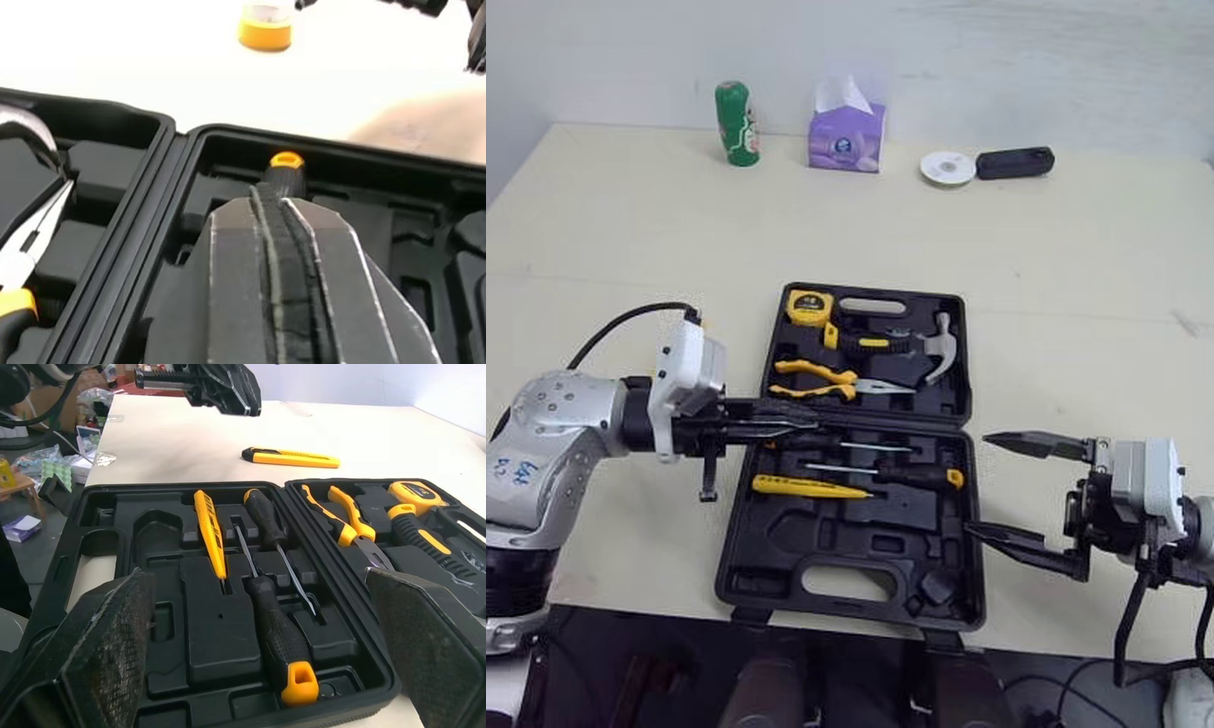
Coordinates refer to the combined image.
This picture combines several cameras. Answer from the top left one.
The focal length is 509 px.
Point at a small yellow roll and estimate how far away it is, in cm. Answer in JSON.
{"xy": [264, 30], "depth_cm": 43.2}
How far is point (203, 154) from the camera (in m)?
0.265
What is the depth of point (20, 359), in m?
0.171
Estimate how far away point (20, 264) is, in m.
0.202
